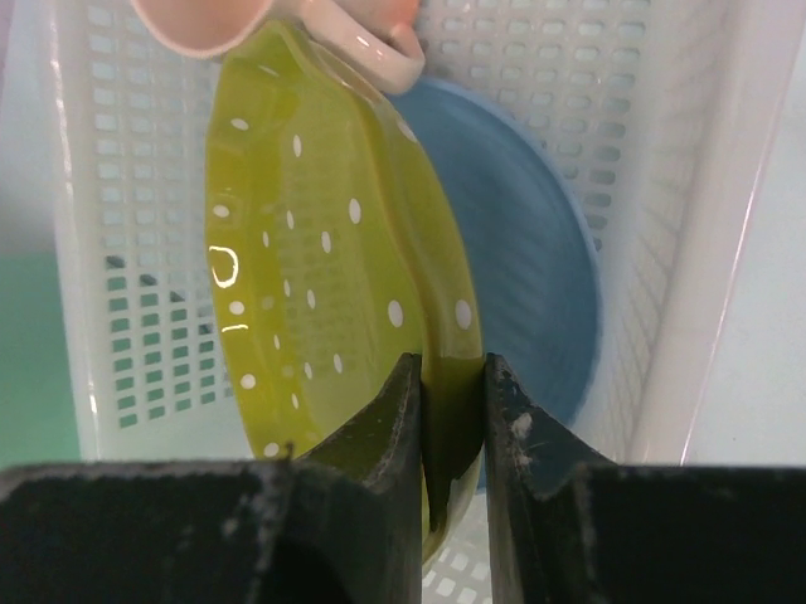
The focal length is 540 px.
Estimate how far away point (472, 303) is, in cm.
12.8
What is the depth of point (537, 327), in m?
0.239
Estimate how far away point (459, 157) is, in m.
0.235
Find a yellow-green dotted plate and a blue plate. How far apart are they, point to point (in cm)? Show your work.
Yellow-green dotted plate: pixel (334, 242), depth ~ 18.3 cm
Blue plate: pixel (530, 251), depth ~ 23.4 cm
Difference in the image plane ~ 7.3 cm
Depth difference = 23.4 - 18.3 = 5.1 cm
Total distance = sqrt(difference in the image plane**2 + depth difference**2) = sqrt(7.3**2 + 5.1**2) = 8.9 cm
